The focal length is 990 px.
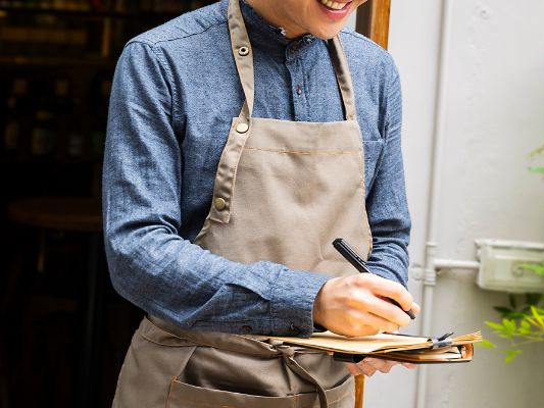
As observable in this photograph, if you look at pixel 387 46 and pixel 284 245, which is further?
pixel 387 46

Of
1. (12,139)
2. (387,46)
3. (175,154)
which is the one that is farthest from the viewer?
(12,139)

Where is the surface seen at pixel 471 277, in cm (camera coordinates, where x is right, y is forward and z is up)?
(58, 286, -21)

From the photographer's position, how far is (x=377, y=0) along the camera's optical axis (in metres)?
2.59

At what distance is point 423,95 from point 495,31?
11.2 inches

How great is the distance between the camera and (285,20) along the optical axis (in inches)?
63.3

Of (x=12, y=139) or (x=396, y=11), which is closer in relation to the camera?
(x=396, y=11)

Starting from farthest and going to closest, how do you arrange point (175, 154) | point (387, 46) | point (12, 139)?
point (12, 139), point (387, 46), point (175, 154)

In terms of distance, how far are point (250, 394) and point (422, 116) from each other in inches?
55.2

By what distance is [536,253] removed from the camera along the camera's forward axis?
2850 mm

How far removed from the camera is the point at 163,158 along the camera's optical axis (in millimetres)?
1516

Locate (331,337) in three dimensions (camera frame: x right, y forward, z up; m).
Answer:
(0.09, 1.51, -0.20)

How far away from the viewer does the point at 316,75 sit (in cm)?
168

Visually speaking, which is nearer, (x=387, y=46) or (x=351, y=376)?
(x=351, y=376)

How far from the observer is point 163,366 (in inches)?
63.2

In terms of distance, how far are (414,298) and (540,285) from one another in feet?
1.20

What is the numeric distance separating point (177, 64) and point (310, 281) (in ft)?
1.31

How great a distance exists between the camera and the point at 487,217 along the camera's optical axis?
2.85m

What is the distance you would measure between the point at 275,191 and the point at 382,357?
326 millimetres

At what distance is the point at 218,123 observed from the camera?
61.6 inches

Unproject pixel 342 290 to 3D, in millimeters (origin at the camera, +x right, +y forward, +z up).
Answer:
(101, 1431, -124)

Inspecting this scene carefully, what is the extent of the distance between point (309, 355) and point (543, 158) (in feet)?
4.81

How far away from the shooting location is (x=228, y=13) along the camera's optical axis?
65.0 inches
